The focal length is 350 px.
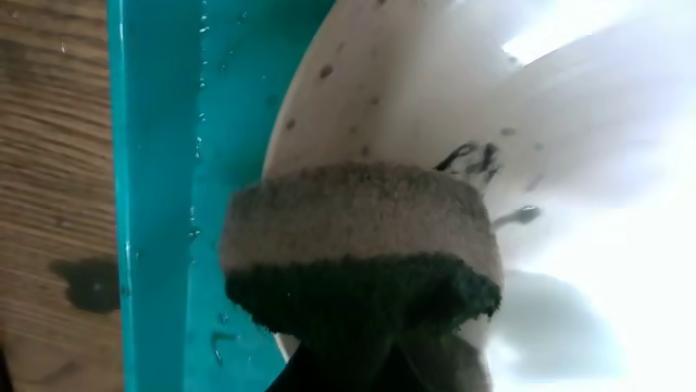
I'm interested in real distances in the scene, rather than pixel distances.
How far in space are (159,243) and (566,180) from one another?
116mm

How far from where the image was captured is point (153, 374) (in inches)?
5.07

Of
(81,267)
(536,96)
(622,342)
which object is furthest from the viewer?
(81,267)

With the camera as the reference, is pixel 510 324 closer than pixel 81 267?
Yes

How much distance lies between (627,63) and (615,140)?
0.68 inches

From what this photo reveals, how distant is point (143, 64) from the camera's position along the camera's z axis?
0.278 feet

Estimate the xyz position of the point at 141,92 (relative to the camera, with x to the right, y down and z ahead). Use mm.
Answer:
(-52, -26, 86)

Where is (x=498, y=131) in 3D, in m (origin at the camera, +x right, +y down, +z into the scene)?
(0.037, -0.016, 0.087)

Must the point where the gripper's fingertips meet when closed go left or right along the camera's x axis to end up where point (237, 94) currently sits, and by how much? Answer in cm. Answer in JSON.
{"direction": "left", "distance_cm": 2.9}

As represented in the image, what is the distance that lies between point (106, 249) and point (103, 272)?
1.0 cm

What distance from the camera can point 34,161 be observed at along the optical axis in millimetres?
116

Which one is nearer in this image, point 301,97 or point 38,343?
point 301,97

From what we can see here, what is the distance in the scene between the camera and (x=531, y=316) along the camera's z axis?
0.340 ft

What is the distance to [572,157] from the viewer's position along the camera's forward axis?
8.6 centimetres

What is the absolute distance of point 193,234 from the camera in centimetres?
11.4

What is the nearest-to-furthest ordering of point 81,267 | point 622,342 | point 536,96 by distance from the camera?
point 536,96 → point 622,342 → point 81,267

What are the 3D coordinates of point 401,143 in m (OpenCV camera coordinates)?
(0.013, -0.014, 0.091)

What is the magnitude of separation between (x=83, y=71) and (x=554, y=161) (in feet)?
0.436

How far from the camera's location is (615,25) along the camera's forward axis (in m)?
0.076

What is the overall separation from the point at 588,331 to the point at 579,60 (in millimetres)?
77

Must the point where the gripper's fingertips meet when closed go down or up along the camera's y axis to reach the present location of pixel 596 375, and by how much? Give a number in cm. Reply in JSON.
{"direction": "down", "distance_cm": 2.1}

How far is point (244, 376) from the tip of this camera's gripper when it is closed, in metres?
0.066

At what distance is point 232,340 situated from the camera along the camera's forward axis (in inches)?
5.08

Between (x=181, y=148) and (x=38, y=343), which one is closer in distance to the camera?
(x=181, y=148)

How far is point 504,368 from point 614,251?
0.049 m

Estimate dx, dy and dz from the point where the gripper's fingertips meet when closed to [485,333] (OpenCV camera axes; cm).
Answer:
(4.3, 0.8, 1.3)

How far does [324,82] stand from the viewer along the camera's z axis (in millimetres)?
86
